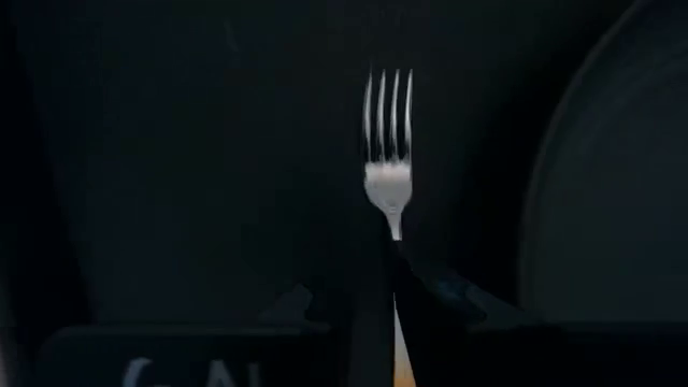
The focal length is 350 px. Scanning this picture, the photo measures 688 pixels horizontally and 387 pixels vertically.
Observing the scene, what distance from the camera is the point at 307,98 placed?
141 mm

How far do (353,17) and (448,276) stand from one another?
0.367 feet

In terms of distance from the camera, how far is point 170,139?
13.5cm

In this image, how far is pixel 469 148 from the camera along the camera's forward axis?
0.147 m

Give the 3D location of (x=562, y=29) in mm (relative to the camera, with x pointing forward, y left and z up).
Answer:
(147, -92, 71)

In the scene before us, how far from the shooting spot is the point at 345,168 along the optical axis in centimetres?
14.3

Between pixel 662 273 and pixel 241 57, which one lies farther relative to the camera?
pixel 662 273

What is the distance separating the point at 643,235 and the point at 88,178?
24.3 cm

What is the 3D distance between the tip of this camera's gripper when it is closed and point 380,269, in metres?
0.039

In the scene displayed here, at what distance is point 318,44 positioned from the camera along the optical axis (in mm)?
140

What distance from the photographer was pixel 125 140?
133mm

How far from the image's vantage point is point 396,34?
0.468 ft

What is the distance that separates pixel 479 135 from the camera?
0.147 m

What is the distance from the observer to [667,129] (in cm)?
16.0

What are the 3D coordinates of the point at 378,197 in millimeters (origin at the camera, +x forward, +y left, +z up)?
(142, -13, 0)

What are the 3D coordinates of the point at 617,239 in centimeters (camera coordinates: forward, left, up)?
(16.1, -12.7, -2.0)

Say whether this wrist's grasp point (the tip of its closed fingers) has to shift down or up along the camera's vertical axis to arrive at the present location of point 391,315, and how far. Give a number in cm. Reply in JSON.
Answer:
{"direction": "down", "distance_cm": 3.2}

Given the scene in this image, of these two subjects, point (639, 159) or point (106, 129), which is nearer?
point (106, 129)

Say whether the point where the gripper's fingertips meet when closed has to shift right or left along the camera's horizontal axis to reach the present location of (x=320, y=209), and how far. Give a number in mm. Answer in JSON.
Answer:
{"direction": "left", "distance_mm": 21}

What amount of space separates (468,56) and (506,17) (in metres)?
0.023

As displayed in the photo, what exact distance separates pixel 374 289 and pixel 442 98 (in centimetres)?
8.5

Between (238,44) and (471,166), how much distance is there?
0.351 feet

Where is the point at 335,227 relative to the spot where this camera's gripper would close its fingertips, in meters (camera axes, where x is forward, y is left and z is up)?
(0.034, 0.014, 0.006)

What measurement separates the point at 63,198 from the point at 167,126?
4.7 centimetres
